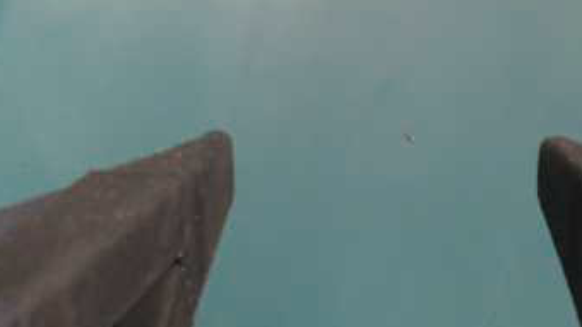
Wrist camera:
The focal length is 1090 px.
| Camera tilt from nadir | 23 degrees |
